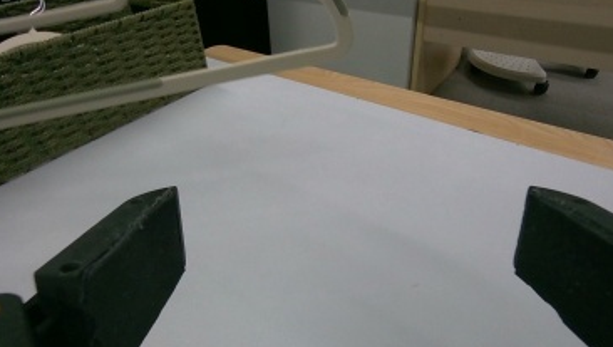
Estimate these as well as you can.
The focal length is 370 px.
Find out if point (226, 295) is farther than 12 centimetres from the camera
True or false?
True.
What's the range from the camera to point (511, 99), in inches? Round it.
About 64 inches.
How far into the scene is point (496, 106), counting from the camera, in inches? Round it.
About 63 inches.
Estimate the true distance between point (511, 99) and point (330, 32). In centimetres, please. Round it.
About 88 centimetres.
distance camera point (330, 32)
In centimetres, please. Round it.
About 166 centimetres.
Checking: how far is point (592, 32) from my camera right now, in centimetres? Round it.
About 110 centimetres.
